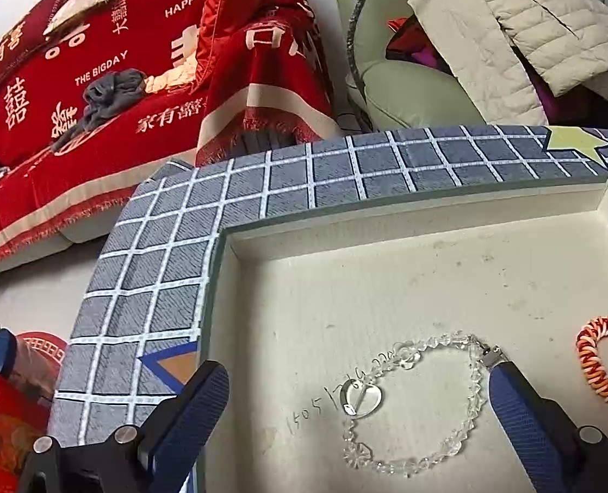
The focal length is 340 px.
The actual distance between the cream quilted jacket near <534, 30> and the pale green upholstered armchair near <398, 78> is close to 287 millimetres.
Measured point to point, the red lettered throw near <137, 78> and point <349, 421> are 1339 millimetres apart.
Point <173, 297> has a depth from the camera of 218 millimetres.
